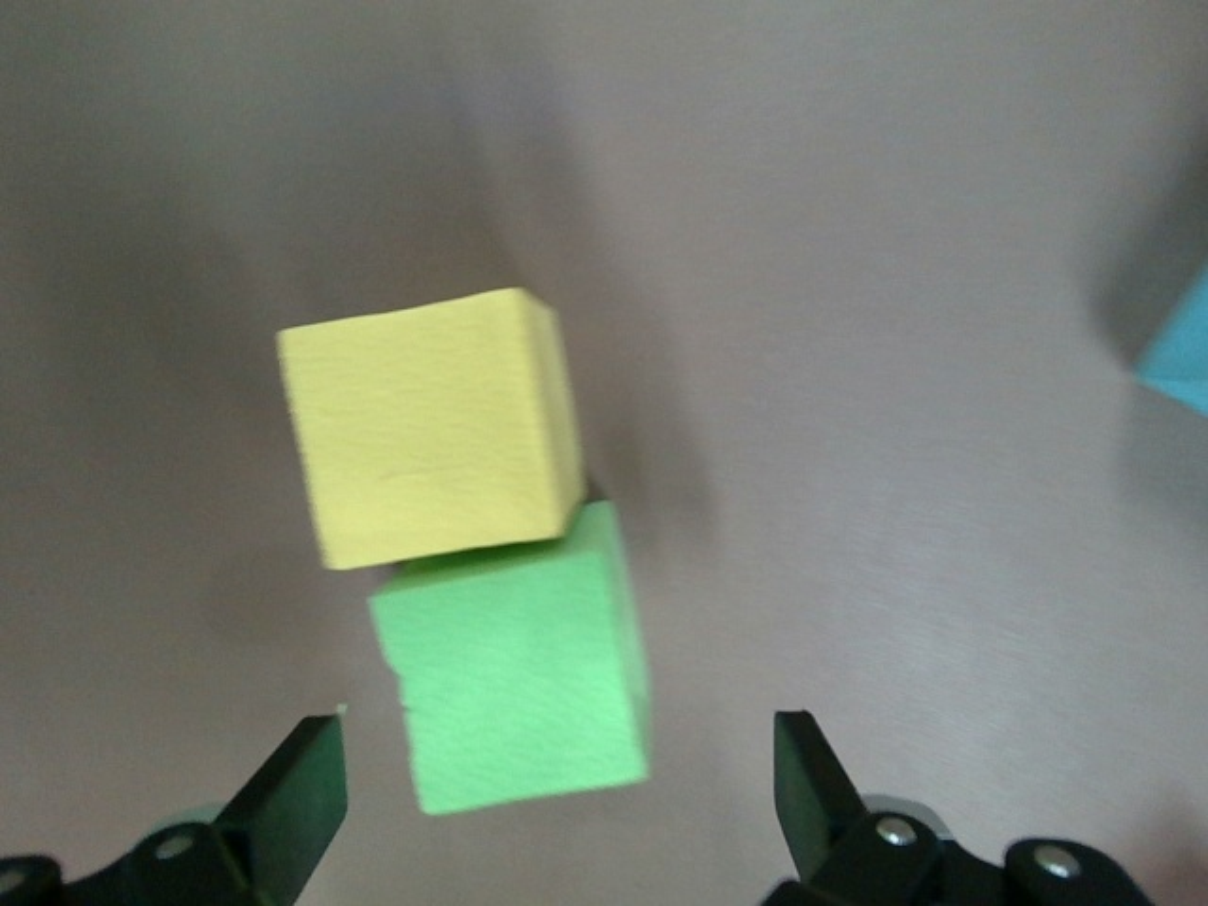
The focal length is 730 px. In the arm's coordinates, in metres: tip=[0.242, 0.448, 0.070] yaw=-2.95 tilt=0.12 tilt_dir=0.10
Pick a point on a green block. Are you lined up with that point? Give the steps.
Green block: pixel (514, 684)
Spot straight below the gripper: (570, 694)
Offset right in the image ≈ -0.014 m
Offset up in the image ≈ 0.003 m
Image right, in the arm's axes = (cos(yaw), sin(yaw)) = (cos(-2.95), sin(-2.95)) = (-0.982, -0.190)
Image up, in the arm's axes = (-sin(yaw), cos(yaw)) = (0.190, -0.982)
Move = offset right × image right + offset up × image up = -0.014 × (-0.982, -0.190) + 0.003 × (0.190, -0.982) = (0.014, 0.000) m
Target = tip + move = (0.242, 0.448) + (0.014, 0.000) = (0.256, 0.448) m
Length of the move = √(0.014² + 0.000²) = 0.014 m
Lined up (within 0.02 m)? 0.014 < 0.02, so yes
